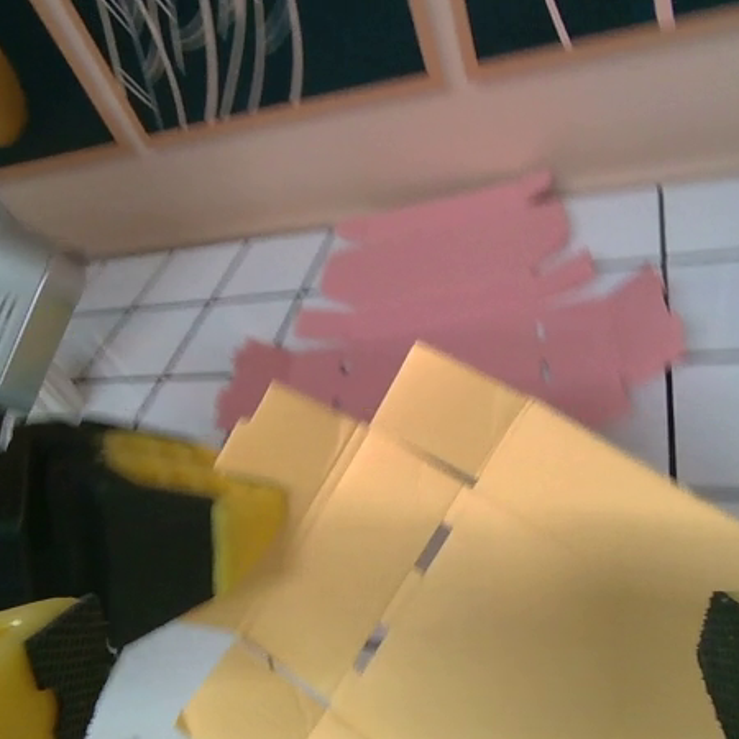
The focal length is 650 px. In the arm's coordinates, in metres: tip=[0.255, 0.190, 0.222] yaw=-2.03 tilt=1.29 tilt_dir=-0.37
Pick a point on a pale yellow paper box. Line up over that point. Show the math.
Pale yellow paper box: pixel (524, 651)
Where the gripper would land: below the picture
Error right in the picture: about 0.001 m
Error up in the picture: about 0.056 m
Picture right, in the arm's axes = (cos(yaw), sin(yaw)) = (cos(-2.03), sin(-2.03)) = (-0.443, -0.896)
Picture up, in the arm's axes = (-sin(yaw), cos(yaw)) = (0.896, -0.443)
Move = error right * picture right + error up * picture up = 0.001 * (-0.443, -0.896) + 0.056 * (0.896, -0.443) = (0.050, -0.026) m
Goal = tip + move = (0.255, 0.190) + (0.050, -0.026) = (0.305, 0.164) m
Length of the move = sqrt(0.050^2 + (-0.026)^2) = 0.056 m
Lined up before moving (within 0.02 m)? 0.056 >= 0.02, so no
